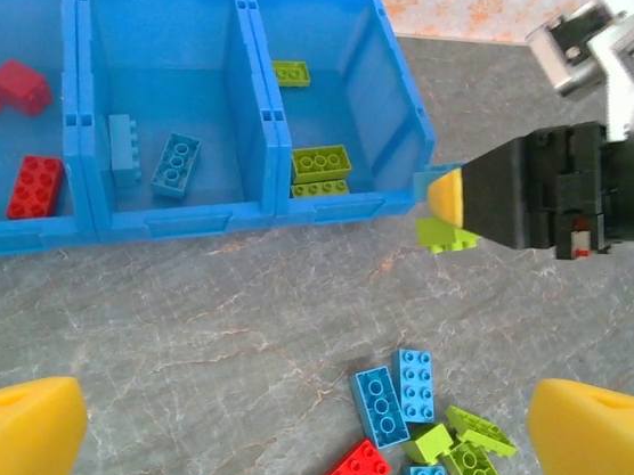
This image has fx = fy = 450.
> Let me know the depth of the tray at (169, 219). (Unit: centimeters) Round it. Tell me briefly.
38 cm or so.
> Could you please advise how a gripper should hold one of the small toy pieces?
Gently, by its opposite sides
> If I drew a straight line from the tray at (169, 219) to the surface at (165, 402), how long would it be (centimeters)? Round it. Answer in a sentence.
That's roughly 15 cm.
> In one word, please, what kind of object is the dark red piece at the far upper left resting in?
Bin
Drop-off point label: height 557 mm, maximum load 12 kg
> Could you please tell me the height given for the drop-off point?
557 mm
> I need to know which is nearer the camera, the surface at (627, 9) or the surface at (165, 402). Answer in a sentence.
Pretty sure it's the surface at (627, 9).
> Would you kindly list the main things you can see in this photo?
There are blue bins, red, blue and lime toy bricks, a grey marbled surface, and black and yellow gripper parts.
